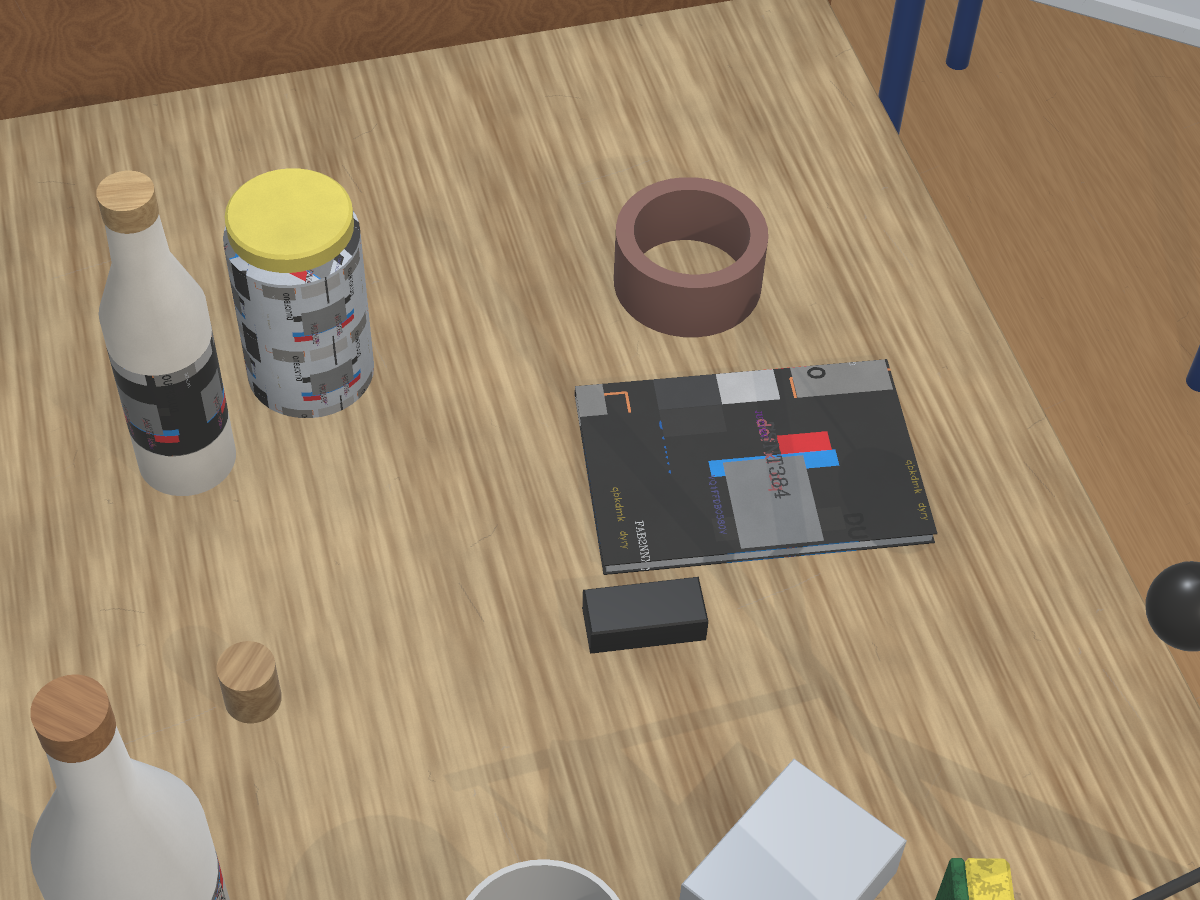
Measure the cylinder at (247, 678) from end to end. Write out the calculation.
Actual size ≈ 4.7 cm
Endpoints: (240, 642), (257, 722)
Size in pixels = sqrt((257 - 240)^2 + (722 - 642)^2) = 82 px
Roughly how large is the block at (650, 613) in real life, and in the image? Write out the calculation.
Actual size ≈ 6.9 cm
Endpoints: (584, 621), (704, 608)
Size in pixels = sqrt((704 - 584)^2 + (621 - 608)^2) = 121 px
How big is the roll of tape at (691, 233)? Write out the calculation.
Actual size ≈ 11.0 cm
Endpoints: (687, 336), (694, 177)
Size in pixels = sqrt((694 - 687)^2 + (336 - 177)^2) = 159 px
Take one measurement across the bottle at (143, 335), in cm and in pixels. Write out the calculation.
Actual size ≈ 5.8 cm
Endpoints: (106, 345), (209, 320)
Size in pixels = sqrt((209 - 106)^2 + (345 - 320)^2) = 106 px
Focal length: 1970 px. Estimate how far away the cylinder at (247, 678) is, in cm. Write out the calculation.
Distance = focal length * actual size / size in pixels = 1970 * 4.7 / 82 = 112.9 cm
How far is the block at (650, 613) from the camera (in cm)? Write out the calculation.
Distance = focal length * actual size / size in pixels = 1970 * 6.9 / 121 = 112.3 cm
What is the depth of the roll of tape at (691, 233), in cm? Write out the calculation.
Distance = focal length * actual size / size in pixels = 1970 * 11.0 / 159 = 136.3 cm
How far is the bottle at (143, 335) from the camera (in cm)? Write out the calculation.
Distance = focal length * actual size / size in pixels = 1970 * 5.8 / 106 = 107.8 cm
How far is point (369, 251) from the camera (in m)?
1.329
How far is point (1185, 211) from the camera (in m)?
2.244
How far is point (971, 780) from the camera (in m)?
1.096
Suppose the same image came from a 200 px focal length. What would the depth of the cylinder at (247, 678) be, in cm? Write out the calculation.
Distance = focal length * actual size / size in pixels = 200 * 4.7 / 82 = 11.5 cm
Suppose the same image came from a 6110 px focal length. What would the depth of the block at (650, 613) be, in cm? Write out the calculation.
Distance = focal length * actual size / size in pixels = 6110 * 6.9 / 121 = 348.4 cm
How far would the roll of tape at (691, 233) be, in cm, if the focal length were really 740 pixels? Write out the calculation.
Distance = focal length * actual size / size in pixels = 740 * 11.0 / 159 = 51.2 cm
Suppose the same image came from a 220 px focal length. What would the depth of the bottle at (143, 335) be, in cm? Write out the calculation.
Distance = focal length * actual size / size in pixels = 220 * 5.8 / 106 = 12.0 cm
